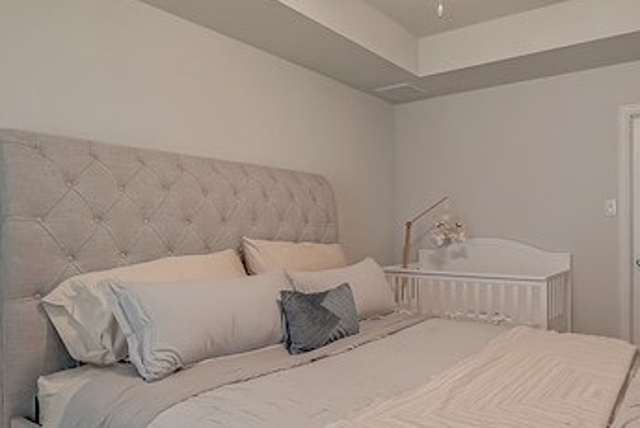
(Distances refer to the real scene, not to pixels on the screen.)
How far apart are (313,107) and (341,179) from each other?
586 mm

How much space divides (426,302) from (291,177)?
1306 millimetres

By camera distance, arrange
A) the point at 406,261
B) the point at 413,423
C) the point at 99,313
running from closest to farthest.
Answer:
the point at 413,423
the point at 99,313
the point at 406,261

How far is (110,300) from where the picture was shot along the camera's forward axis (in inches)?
75.6

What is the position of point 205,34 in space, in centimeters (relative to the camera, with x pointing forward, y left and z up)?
(293, 62, 101)

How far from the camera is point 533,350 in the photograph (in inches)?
76.0

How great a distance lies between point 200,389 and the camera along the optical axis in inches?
62.2

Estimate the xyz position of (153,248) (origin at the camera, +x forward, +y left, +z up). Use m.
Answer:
(2.39, 0.74, -0.16)

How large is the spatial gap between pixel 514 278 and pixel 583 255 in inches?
30.0

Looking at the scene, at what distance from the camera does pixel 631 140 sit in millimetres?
3214

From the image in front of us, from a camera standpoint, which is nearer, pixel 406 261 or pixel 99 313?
pixel 99 313

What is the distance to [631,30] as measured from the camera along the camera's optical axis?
8.89ft

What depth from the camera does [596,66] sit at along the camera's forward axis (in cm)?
330

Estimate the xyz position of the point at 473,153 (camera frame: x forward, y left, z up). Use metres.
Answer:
(3.93, -1.28, 0.49)

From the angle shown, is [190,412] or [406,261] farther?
[406,261]

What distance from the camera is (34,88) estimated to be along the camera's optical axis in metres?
2.30

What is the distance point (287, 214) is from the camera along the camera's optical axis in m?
3.05

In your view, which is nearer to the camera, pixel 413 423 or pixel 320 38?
pixel 413 423

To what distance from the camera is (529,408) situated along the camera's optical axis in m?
1.33

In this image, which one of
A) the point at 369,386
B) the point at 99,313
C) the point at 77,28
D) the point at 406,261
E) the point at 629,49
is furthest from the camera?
the point at 406,261

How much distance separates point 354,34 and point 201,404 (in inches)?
91.6

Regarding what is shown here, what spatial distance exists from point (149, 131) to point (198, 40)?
620mm

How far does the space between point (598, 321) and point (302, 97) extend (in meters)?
2.63
